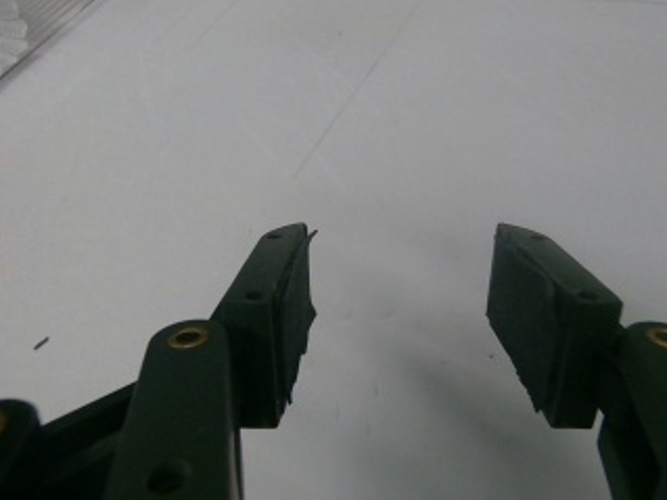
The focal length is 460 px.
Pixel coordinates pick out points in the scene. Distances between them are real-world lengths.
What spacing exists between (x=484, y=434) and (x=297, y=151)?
132 millimetres

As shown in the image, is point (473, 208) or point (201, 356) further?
point (473, 208)

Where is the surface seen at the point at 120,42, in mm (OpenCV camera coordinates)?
(-133, -130, 292)

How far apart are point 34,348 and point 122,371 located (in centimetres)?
4.4

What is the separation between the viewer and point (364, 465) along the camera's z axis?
123 millimetres

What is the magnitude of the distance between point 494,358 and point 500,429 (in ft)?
0.064

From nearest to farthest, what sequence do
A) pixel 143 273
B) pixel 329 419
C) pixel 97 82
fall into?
pixel 329 419, pixel 143 273, pixel 97 82

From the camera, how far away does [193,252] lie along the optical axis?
0.597 ft

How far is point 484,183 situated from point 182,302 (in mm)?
118

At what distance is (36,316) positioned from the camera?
0.187 metres

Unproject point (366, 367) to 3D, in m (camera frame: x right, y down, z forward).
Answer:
(0.010, 0.036, 0.138)

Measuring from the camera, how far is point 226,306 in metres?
0.077

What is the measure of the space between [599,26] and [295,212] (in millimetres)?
153

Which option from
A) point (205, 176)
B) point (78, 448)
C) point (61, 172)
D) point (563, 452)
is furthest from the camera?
point (61, 172)

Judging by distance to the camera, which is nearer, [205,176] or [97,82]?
[205,176]

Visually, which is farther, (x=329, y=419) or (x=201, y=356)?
(x=329, y=419)

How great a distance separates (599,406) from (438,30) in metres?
0.195

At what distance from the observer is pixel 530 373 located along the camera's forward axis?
82 mm

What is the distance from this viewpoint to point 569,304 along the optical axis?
7.2 cm

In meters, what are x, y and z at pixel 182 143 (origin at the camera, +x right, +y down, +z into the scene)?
(-0.071, -0.051, 0.221)

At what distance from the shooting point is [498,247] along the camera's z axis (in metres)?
0.097

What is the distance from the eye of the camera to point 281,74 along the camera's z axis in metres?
0.229

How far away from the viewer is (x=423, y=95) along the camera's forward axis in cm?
19.4
